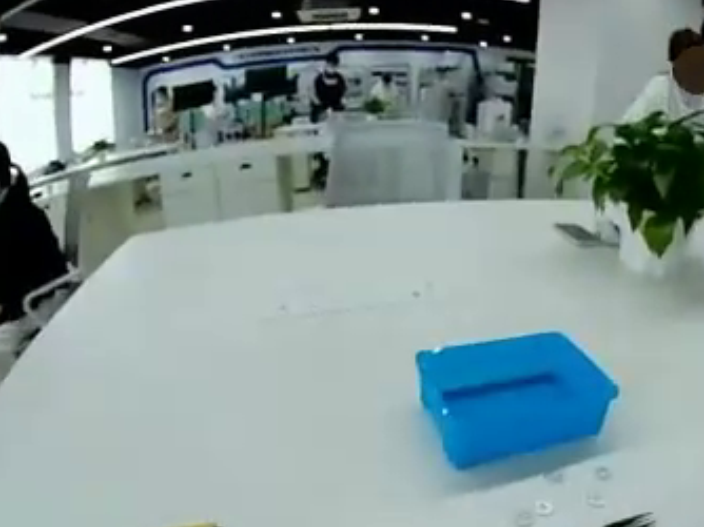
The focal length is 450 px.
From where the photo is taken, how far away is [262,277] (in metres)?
0.790

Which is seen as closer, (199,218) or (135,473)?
(135,473)

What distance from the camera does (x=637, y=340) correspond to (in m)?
0.502

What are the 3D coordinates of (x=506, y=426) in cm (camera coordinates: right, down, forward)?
(12.5, 13.6, 33.5)

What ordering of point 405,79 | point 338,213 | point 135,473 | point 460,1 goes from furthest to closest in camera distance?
point 405,79
point 460,1
point 338,213
point 135,473

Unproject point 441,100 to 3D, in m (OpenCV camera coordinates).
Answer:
(0.620, -1.257, 3.189)

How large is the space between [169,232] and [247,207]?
1661mm

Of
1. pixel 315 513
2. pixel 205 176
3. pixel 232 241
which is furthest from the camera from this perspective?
pixel 205 176

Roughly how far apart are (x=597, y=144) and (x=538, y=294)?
0.332 metres

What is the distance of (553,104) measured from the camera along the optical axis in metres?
3.150

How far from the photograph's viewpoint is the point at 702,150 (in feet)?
1.824

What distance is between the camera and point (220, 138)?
17.661 feet

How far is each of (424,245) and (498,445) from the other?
1.881 ft

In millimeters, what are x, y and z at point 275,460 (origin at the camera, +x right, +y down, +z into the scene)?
(-79, 177, 382)

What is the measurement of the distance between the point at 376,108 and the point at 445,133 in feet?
12.528

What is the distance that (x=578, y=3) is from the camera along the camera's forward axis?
2.619 meters

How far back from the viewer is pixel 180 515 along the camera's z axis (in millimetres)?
325

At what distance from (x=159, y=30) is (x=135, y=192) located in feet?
10.395

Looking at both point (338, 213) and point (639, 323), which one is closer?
point (639, 323)

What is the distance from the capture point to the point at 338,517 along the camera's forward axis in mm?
315

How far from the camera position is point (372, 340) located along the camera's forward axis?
1.847ft

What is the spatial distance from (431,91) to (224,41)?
12.165ft

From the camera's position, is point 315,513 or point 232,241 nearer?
point 315,513
